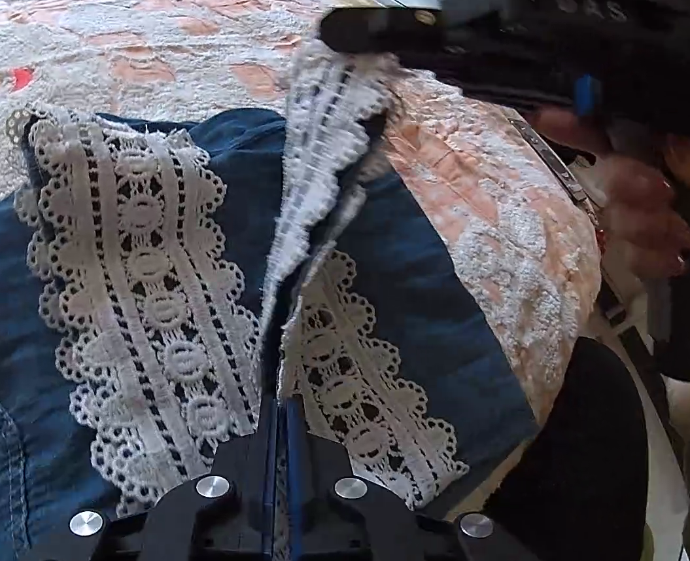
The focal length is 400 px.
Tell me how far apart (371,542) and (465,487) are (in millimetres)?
97

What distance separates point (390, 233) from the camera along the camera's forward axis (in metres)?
0.187

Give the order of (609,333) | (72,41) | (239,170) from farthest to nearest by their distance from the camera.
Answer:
(609,333)
(72,41)
(239,170)

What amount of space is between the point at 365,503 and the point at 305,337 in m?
0.076

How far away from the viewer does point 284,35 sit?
36.9cm

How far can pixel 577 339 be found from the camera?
30.4 cm

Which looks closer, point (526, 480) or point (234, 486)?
point (234, 486)

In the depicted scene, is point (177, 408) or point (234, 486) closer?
point (234, 486)

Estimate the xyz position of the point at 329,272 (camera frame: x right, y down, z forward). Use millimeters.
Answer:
(-6, -3, 159)

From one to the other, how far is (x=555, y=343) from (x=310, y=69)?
238 mm

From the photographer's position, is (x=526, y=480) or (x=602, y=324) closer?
(x=526, y=480)

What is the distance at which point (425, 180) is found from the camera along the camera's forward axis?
300 mm

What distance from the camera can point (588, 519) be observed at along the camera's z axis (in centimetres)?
20.1

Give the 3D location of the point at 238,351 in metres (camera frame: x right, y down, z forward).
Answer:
(-0.034, 0.023, 0.124)

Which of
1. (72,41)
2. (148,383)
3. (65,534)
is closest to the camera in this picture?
(65,534)

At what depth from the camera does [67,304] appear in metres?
0.105

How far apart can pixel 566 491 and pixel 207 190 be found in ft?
0.930

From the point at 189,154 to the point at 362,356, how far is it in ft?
0.329

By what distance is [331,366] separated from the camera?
139 mm

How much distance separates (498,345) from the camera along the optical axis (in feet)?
0.605

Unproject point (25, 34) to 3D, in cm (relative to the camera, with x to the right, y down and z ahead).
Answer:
(-26.5, -23.0, 22.0)

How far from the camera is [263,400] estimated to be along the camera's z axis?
0.366 feet

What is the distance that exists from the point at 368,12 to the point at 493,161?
0.983ft
